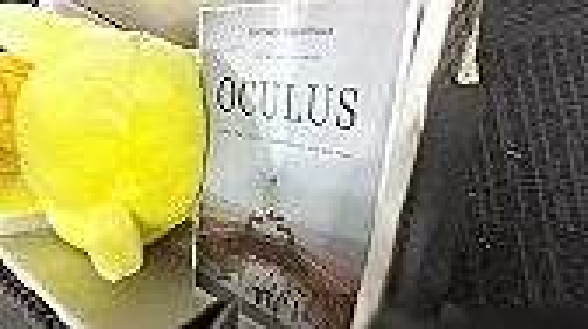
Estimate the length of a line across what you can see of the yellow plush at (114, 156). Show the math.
Actual size ~ 19.4 cm
Edge pixels: (94, 26), (133, 271)
Size in pixels = sqrt((133 - 94)**2 + (271 - 26)**2) = 248 px
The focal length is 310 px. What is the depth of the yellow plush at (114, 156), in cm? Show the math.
Depth = focal length * actual size / size in pixels = 310 * 19.4 / 248 = 24.2 cm
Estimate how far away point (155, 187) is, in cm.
25.0
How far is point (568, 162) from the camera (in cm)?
23.3
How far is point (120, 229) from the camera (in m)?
0.24
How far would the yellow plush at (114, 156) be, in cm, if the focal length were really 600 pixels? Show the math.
Depth = focal length * actual size / size in pixels = 600 * 19.4 / 248 = 46.9 cm
